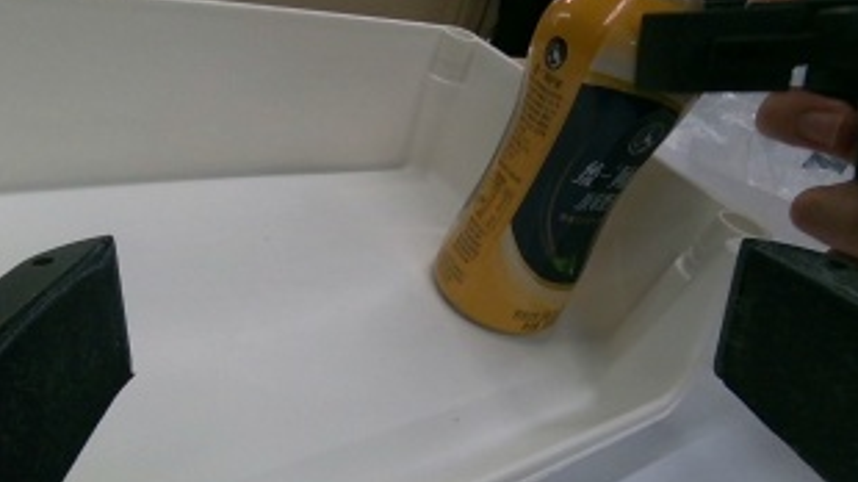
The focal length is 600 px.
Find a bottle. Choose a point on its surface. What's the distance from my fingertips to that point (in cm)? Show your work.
Where the fingertips would meet: pixel (411, 286), depth ≈ 11.4 cm
Bottle: pixel (590, 126), depth ≈ 20.5 cm
Forward = object depth − fingertip depth = 20.5 − 11.4 = 9.1 cm
Right of the fingertips ≈ 6.9 cm
Down from the fingertips ≈ -4.9 cm
Straight-line distance = √(forward² + right² + down²) = √(9.1² + 6.9² + (-4.9)²) = 12.4 cm
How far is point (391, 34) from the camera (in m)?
0.303
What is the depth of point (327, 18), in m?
0.280
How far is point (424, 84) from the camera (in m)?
0.330
